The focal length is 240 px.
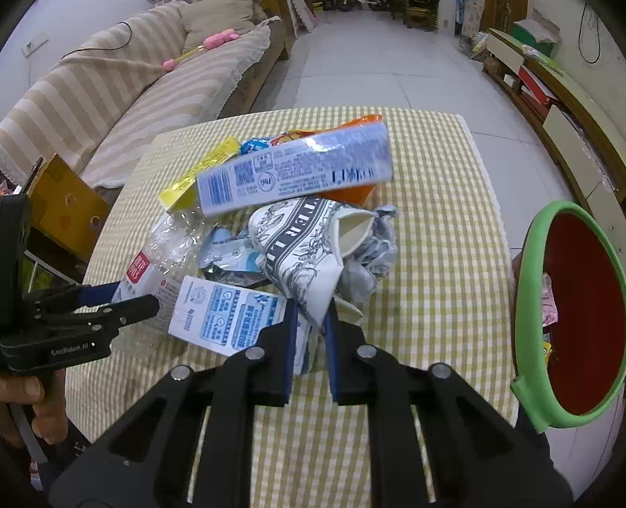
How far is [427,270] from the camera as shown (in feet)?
0.63

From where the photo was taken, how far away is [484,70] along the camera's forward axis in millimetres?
1103

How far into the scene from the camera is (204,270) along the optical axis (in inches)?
7.36

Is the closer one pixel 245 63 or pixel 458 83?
pixel 245 63

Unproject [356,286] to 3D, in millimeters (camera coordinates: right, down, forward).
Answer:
(25, 19, 139)

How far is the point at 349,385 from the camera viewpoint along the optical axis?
0.07 m

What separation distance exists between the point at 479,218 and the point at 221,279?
0.25 metres

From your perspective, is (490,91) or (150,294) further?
(490,91)

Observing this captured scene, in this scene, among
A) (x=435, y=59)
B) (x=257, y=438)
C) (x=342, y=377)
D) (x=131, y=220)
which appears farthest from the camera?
(x=435, y=59)

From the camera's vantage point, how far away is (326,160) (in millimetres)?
138

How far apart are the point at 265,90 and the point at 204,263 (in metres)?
1.46

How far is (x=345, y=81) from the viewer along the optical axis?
3.756ft

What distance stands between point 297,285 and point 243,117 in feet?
1.09

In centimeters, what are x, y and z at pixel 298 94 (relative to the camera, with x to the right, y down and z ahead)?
(-7.6, -87.2, 113.5)

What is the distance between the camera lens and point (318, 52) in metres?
1.45

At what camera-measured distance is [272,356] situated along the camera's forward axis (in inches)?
3.15

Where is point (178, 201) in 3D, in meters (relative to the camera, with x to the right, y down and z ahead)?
(-0.127, -0.049, 0.202)

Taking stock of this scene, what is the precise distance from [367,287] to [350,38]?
2471mm

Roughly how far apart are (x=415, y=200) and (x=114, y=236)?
401mm

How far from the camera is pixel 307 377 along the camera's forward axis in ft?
0.56

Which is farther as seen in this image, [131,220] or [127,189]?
[127,189]

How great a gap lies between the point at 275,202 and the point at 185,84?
88.0 centimetres

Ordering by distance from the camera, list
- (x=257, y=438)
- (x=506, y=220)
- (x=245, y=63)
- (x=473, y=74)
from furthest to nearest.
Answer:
(x=473, y=74), (x=245, y=63), (x=506, y=220), (x=257, y=438)
